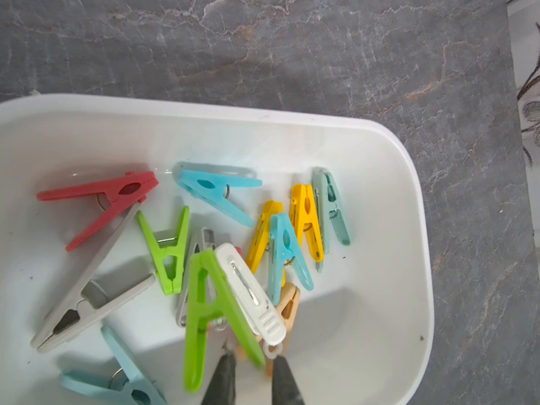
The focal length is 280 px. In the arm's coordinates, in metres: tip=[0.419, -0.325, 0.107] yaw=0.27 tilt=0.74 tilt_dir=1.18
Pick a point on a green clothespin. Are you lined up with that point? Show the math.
Green clothespin: at (171, 283)
Where the gripper would land if lowered vertically: (184, 312)
Error right in the picture ≈ -0.009 m
Error up in the picture ≈ 0.017 m
Picture right, in the arm's axes = (cos(yaw), sin(yaw)) = (cos(0.27), sin(0.27)) = (0.964, 0.267)
Picture up, in the arm's axes = (-sin(yaw), cos(yaw)) = (-0.267, 0.964)
Move = error right · picture right + error up · picture up = -0.009 · (0.964, 0.267) + 0.017 · (-0.267, 0.964) = (-0.013, 0.014) m
Target = tip + move = (0.419, -0.325) + (-0.013, 0.014) = (0.406, -0.311) m
Length of the move = √((-0.013)² + 0.014²) = 0.019 m
Lined up (within 0.02 m)? 0.019 < 0.02, so yes
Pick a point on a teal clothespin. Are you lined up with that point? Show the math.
Teal clothespin: at (132, 391)
Where the gripper would land if lowered vertically: (184, 312)
Error right in the picture ≈ -0.027 m
Error up in the picture ≈ -0.035 m
Picture right, in the arm's axes = (cos(yaw), sin(yaw)) = (cos(0.27), sin(0.27)) = (0.964, 0.267)
Picture up, in the arm's axes = (-sin(yaw), cos(yaw)) = (-0.267, 0.964)
Move = error right · picture right + error up · picture up = -0.027 · (0.964, 0.267) + (-0.035) · (-0.267, 0.964) = (-0.017, -0.041) m
Target = tip + move = (0.419, -0.325) + (-0.017, -0.041) = (0.402, -0.366) m
Length of the move = √((-0.017)² + (-0.041)²) = 0.044 m
Lined up (within 0.02 m)? 0.044 ≥ 0.02, so no
